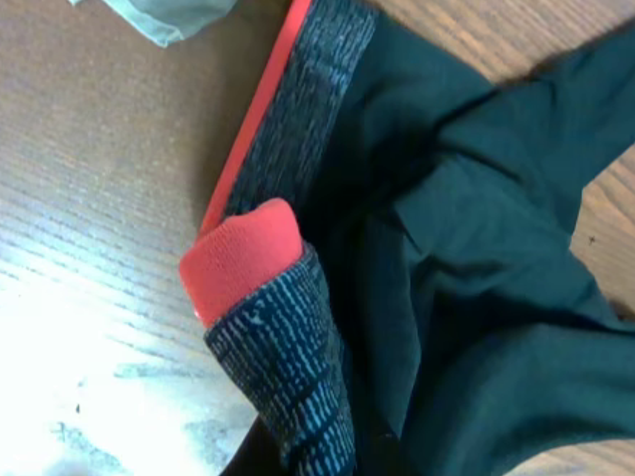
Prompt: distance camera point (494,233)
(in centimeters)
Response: 28.3 centimeters

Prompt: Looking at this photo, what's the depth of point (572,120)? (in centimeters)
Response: 29.9 centimeters

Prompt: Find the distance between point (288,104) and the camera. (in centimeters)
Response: 24.3 centimeters

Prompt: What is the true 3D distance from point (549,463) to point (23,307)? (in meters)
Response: 0.366 meters

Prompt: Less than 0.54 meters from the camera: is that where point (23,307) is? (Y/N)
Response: Y

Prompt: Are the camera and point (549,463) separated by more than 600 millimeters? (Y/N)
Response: N

